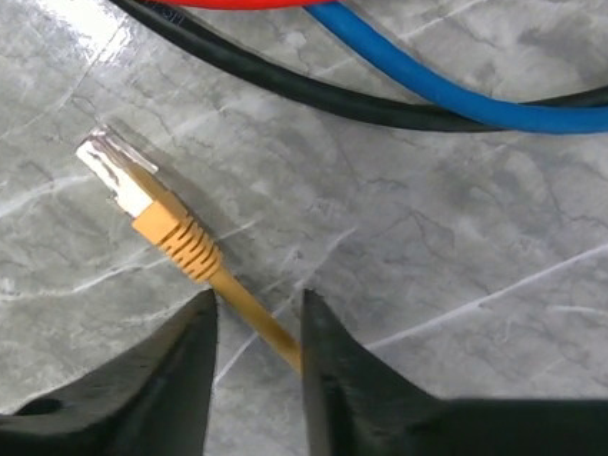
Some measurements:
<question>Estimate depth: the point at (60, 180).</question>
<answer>Its depth is about 5.6 in.</answer>
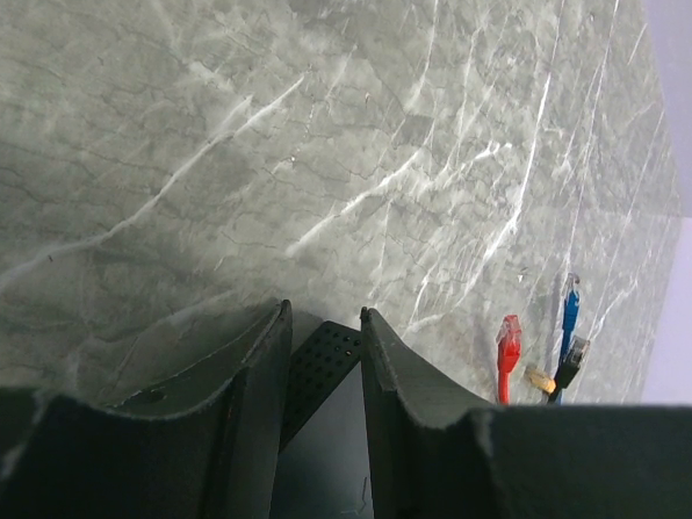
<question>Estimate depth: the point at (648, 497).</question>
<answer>Its depth is about 1.2 in.</answer>
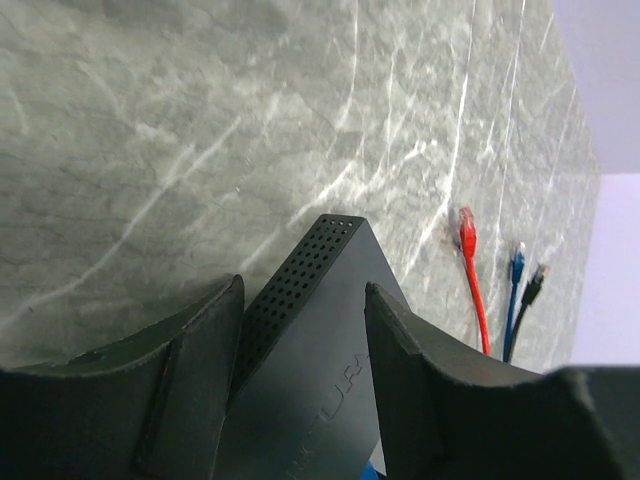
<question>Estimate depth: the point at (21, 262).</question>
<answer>Its depth is about 4.0 in.</answer>
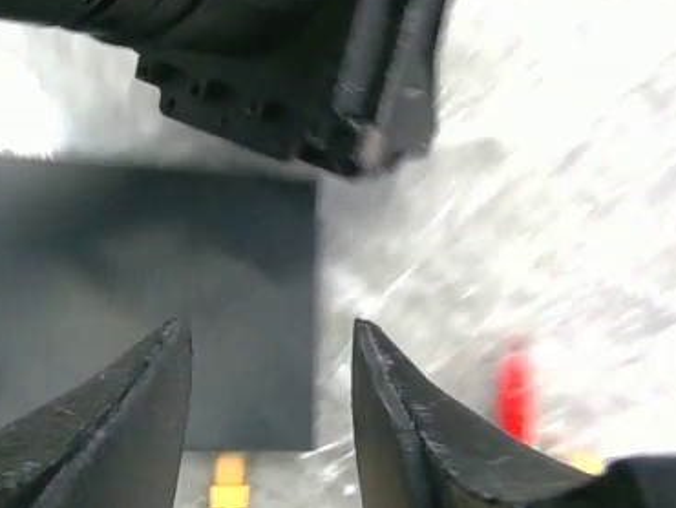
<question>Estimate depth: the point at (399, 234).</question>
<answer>Its depth is about 11.8 in.</answer>
